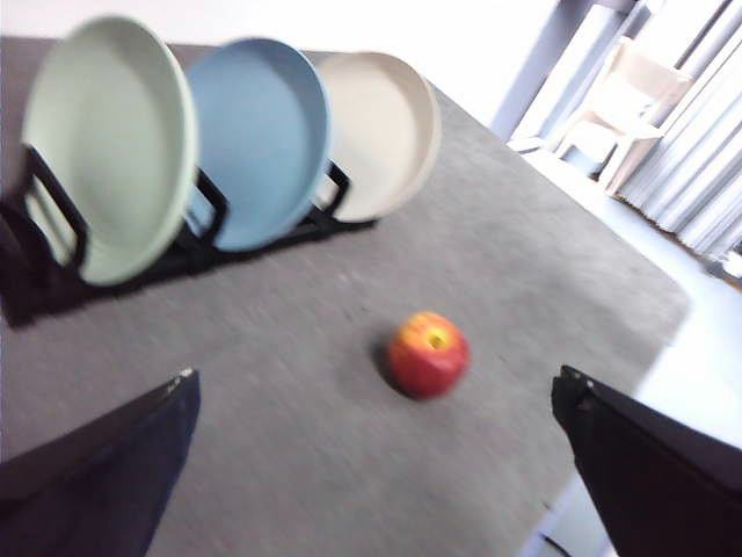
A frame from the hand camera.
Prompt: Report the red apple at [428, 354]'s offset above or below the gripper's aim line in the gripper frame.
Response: Down by 5.9 inches

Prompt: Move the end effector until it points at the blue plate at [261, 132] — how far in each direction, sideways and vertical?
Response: Left by 4.6 inches / up by 1.0 inches

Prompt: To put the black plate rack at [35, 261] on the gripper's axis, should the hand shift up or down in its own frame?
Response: Down

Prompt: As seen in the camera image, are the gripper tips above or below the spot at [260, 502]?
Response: Above

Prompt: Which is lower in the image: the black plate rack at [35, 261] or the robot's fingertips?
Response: The robot's fingertips

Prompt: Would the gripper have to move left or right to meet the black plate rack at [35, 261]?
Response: Left

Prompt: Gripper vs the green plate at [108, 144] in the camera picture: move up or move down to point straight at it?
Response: Up

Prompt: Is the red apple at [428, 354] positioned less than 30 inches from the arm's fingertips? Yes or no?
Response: Yes

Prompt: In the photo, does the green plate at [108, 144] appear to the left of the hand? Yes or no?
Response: Yes

